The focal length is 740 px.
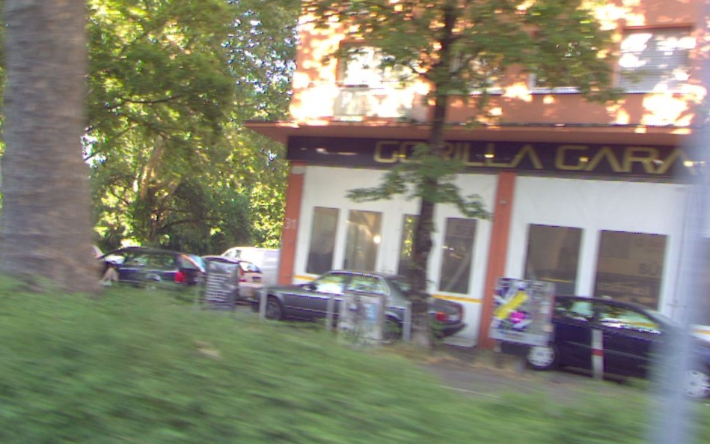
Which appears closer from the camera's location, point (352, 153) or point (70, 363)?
point (70, 363)

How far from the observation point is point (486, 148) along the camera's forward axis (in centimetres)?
1690

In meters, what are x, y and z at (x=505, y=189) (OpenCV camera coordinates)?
(3.32, -0.67, 16.76)

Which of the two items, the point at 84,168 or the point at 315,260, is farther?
the point at 315,260

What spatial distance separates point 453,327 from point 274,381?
1180cm

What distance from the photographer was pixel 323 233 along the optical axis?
20009mm

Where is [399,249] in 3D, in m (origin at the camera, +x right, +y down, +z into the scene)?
(1.03, 0.65, 17.77)

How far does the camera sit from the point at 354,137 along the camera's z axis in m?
18.2

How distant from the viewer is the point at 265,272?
26.2 meters

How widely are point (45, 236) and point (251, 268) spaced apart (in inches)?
740

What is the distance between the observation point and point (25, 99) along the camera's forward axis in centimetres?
606

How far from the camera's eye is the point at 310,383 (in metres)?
4.40

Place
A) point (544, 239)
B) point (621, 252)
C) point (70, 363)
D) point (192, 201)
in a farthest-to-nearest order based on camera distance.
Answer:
point (192, 201) > point (621, 252) > point (544, 239) > point (70, 363)

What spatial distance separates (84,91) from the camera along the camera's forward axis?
20.8 feet

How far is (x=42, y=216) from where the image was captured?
6.03 m

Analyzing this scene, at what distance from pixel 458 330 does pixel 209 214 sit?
127 feet

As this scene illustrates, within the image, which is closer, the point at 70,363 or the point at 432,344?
the point at 70,363

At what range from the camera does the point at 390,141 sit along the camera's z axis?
17.9m

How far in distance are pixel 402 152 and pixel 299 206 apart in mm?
3092

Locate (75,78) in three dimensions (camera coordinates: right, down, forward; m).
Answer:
(-2.36, -1.15, 6.22)

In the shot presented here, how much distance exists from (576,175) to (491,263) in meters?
2.53

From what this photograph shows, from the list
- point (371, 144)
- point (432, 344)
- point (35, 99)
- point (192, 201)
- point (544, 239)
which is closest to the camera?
point (35, 99)

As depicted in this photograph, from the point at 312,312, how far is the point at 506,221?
4.76 metres
